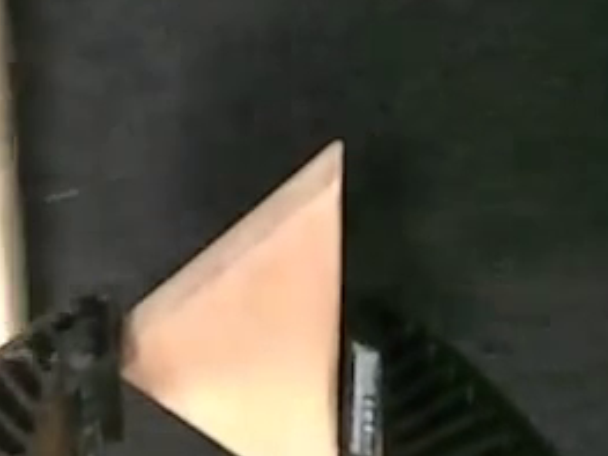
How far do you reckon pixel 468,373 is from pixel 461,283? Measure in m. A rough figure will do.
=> 0.03 metres.
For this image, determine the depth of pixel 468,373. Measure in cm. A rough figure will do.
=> 11 centimetres.
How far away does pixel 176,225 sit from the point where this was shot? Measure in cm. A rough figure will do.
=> 13 centimetres.
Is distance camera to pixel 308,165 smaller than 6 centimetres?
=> No.
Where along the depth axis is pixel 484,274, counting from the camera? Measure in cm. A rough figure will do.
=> 14 centimetres.
